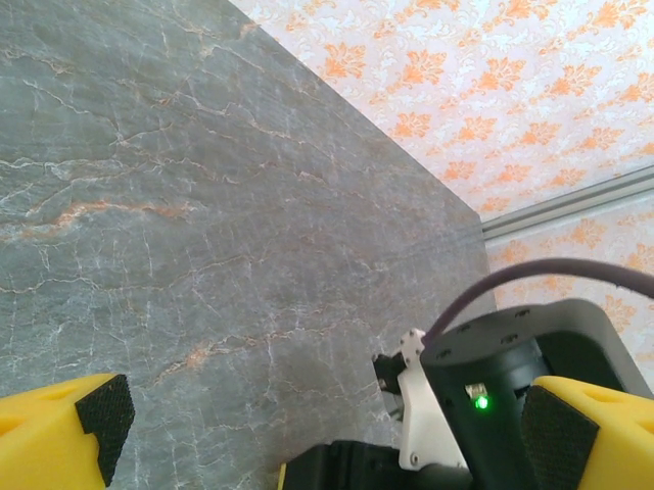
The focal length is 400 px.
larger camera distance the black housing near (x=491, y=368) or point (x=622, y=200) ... Point (x=622, y=200)
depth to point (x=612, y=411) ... 7 cm
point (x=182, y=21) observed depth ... 34 cm
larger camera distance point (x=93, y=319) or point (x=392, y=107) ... Point (x=392, y=107)
